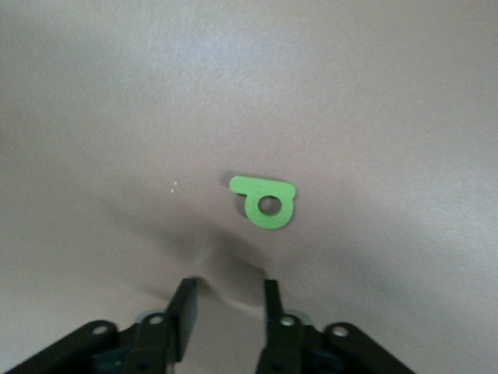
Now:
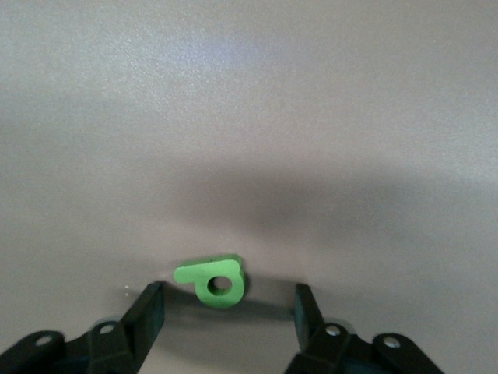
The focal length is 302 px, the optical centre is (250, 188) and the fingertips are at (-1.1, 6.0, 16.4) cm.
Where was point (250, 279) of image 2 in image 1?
[296, 210]
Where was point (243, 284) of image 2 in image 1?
[292, 209]
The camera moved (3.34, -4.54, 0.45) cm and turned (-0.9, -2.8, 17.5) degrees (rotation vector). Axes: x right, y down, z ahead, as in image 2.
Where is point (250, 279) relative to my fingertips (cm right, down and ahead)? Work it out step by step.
Same point in image 1: (296, 210)
Lens distortion: small
With the camera's turn undone = (296, 210) rotated by (0.9, 2.8, -17.5) degrees = (315, 188)
Shift in y = 188 - 279 = -91 px
Pixels from centre = 188 - 188 = 0 px
Depth = (focal length × move down - pixels from centre × move ahead) / shift = (302 × (-4.54) - 0 × 0.45) / (-91) = (-1371.08 - 0) / (-91) = -1371.08 / (-91) = 15.1 cm
Right of the camera = (x - centre x) × depth / focal length = (250 - 250) × 15.1 / 302 = 0.0 cm
Down from the camera = (y - centre y) × depth / focal length = (279 - 188) × 15.1 / 302 = 4.5 cm
Offset = (right, down, depth) - fingertips = (0.0, 4.5, 15.1) - (-1.1, 6.0, 16.4) = (1.1, -1.5, -1.3) cm
Would closing now pinch that exact spot? maybe
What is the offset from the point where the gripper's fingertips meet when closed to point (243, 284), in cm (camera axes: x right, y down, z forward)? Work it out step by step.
Same point in image 1: (292, 209)
Lens distortion: small
With the camera's turn undone = (292, 209) rotated by (0.9, 2.8, -17.5) degrees = (311, 189)
Shift in y = 189 - 284 = -95 px
Pixels from centre = 189 - 188 = 1 px
Depth = (focal length × move down - pixels from centre × move ahead) / shift = (302 × (-4.54) - 1 × 0.45) / (-95) = (-1371.08 - 0.45) / (-95) = -1371.53 / (-95) = 14.4 cm
Right of the camera = (x - centre x) × depth / focal length = (243 - 250) × 14.4 / 302 = -0.3 cm
Down from the camera = (y - centre y) × depth / focal length = (284 - 188) × 14.4 / 302 = 4.6 cm
Offset = (right, down, depth) - fingertips = (-0.3, 4.6, 14.4) - (-1.1, 6.0, 16.4) = (0.8, -1.4, -2.0) cm
Would closing now pinch that exact spot? maybe
